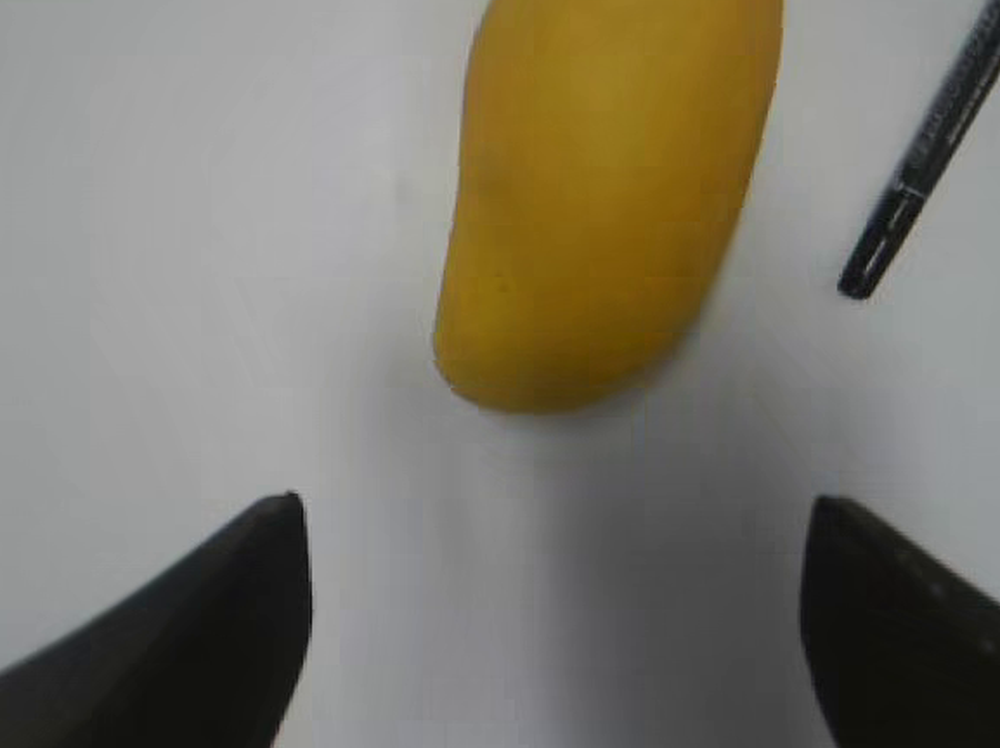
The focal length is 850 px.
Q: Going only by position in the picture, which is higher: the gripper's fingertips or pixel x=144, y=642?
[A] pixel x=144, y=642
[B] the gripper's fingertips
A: [B] the gripper's fingertips
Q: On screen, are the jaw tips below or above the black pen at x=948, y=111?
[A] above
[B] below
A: [B] below
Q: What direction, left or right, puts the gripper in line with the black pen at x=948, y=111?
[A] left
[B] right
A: [B] right
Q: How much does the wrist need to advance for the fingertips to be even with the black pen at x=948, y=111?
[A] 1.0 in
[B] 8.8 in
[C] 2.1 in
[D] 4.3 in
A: [D] 4.3 in
